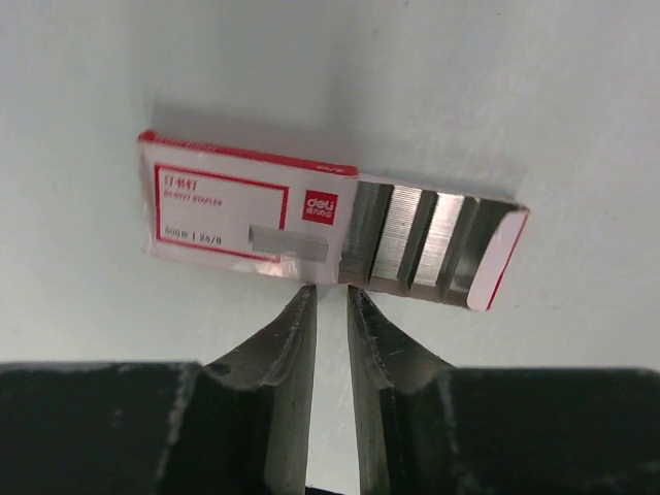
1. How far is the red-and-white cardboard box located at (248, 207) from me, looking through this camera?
12.3 cm.
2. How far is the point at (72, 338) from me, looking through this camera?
16.5 cm.
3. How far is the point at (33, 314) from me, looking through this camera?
16.0 cm.
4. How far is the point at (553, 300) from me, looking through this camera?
14.4 cm.
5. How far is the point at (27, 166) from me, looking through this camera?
13.4 cm.
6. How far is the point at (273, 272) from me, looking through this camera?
13.3 cm.
